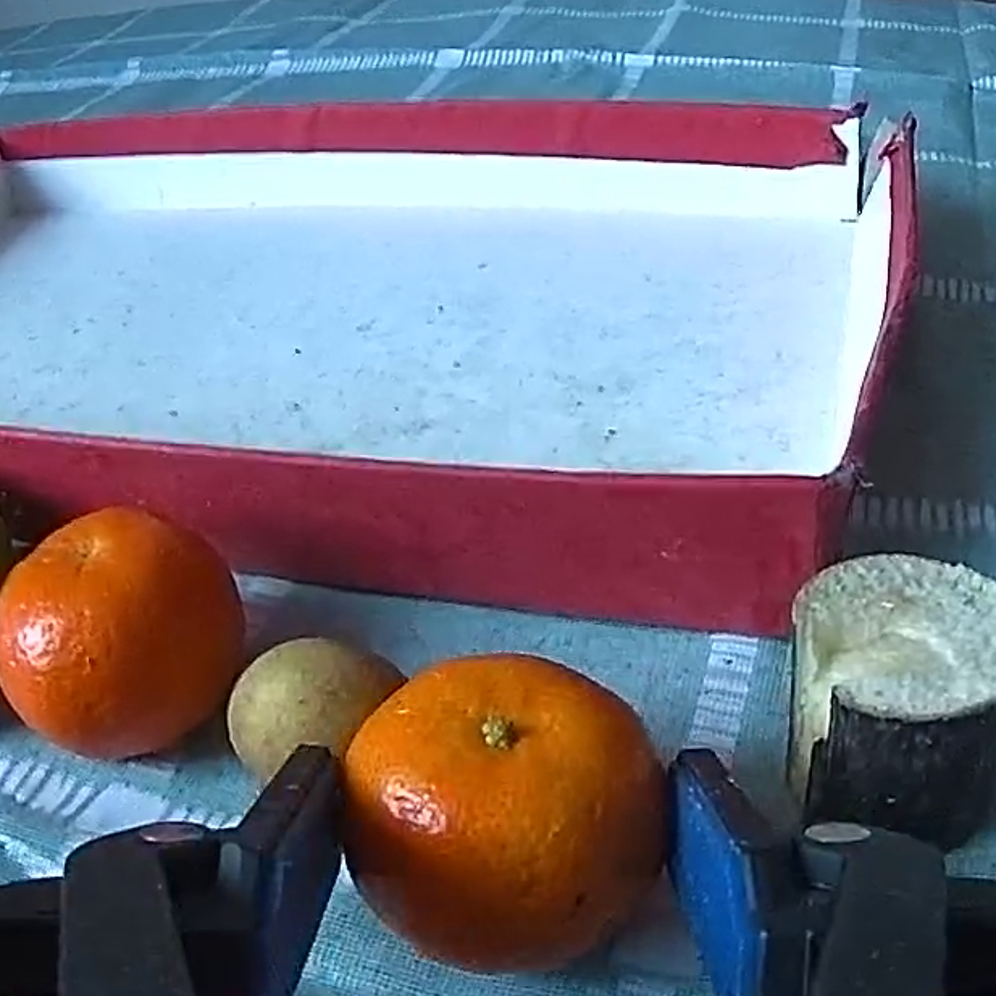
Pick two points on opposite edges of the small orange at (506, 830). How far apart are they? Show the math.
Real size ≈ 3.5 cm
Endpoints: (500, 655), (512, 971)
Size in the image = sqrt((512 - 500)^2 + (971 - 655)^2) = 316 px
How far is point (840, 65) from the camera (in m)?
0.49
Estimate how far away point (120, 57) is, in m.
0.63
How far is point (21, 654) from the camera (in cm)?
18.4
